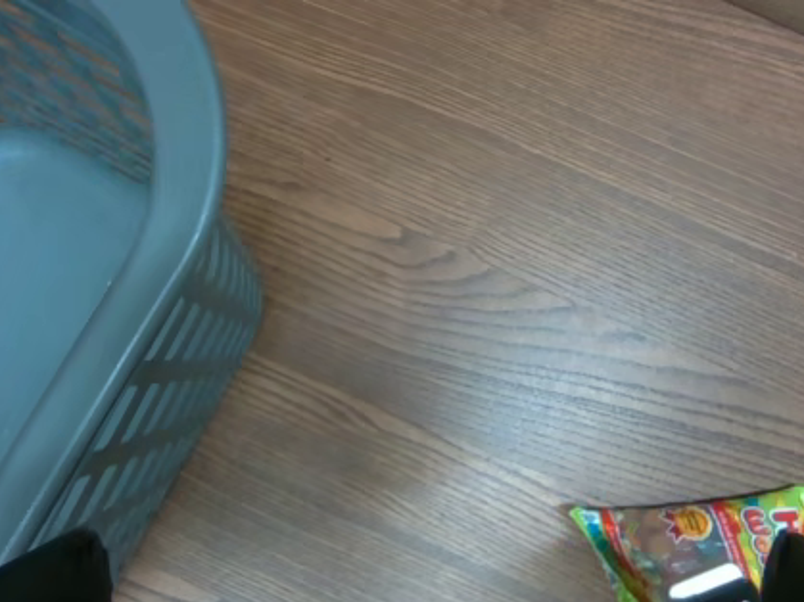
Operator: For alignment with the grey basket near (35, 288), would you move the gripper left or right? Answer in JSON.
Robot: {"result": "left"}
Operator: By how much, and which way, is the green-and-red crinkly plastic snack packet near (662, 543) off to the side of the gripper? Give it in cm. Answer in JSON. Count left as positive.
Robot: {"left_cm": -15.8}
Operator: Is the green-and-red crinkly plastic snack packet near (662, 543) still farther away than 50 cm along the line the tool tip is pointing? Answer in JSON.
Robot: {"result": false}
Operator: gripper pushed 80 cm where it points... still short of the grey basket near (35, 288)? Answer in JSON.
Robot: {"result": false}
